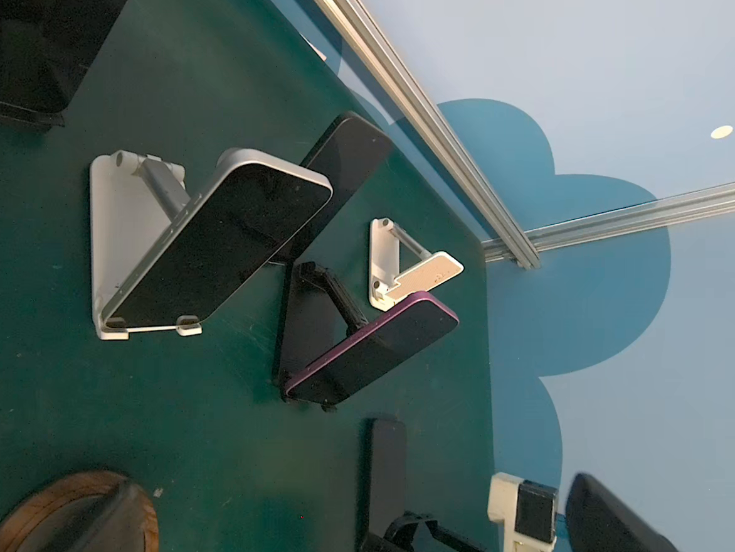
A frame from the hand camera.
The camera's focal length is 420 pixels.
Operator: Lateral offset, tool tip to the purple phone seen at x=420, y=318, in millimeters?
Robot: 52 mm to the right
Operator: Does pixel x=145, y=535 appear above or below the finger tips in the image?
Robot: Below
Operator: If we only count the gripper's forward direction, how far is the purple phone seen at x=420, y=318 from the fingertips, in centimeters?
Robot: Approx. 20.3 cm
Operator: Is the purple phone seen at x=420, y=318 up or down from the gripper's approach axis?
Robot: Down
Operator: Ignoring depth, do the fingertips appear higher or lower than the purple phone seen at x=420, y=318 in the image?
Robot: Lower
